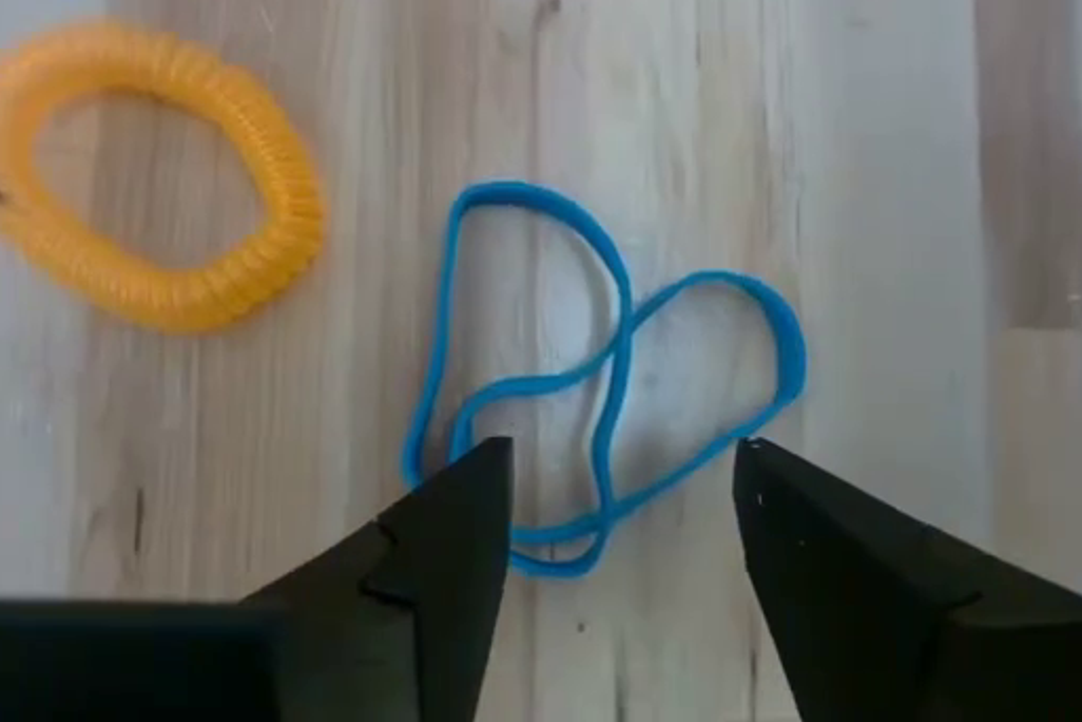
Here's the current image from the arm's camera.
(1) For my lab report, what is the width of the orange coil? Roughly is fine. Reply in plain English.
Solution: It's about 59 millimetres across.
(2) Could you estimate how far the orange coil is from the camera? Roughly is fine. Reply in plain English.
Solution: I'd say 116 millimetres.
